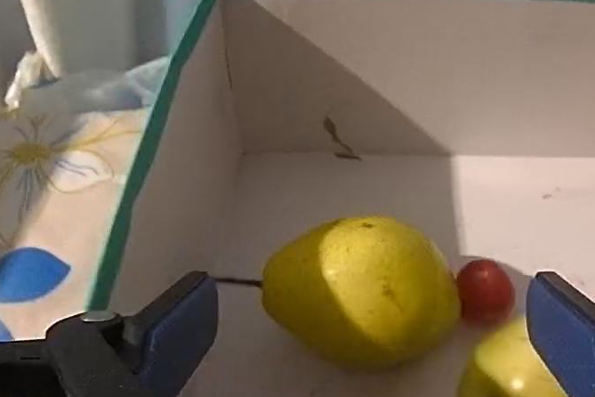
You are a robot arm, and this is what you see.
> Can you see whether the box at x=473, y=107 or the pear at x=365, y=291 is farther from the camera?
box
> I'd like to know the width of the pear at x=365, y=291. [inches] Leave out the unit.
2
